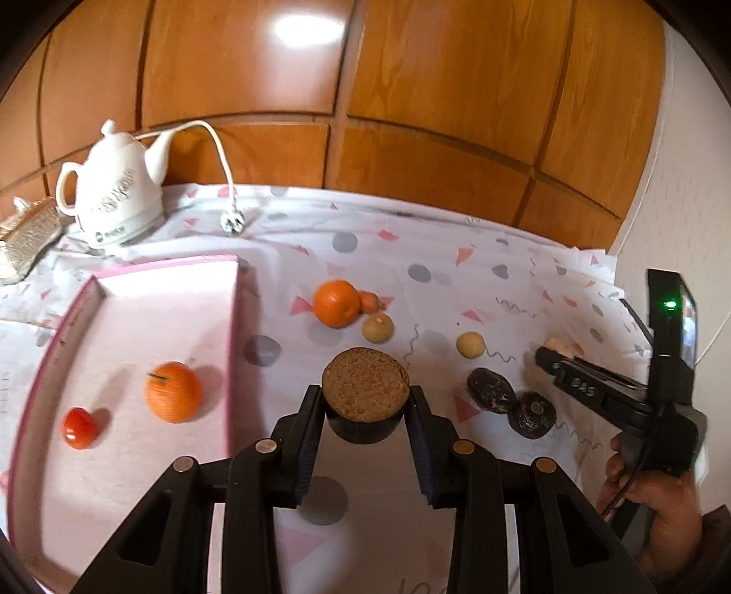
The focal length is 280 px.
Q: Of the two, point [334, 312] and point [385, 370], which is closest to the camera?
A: Point [385, 370]
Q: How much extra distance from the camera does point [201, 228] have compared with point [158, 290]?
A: 107 millimeters
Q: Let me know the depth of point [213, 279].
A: 245 millimeters
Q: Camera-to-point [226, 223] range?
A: 331 millimeters
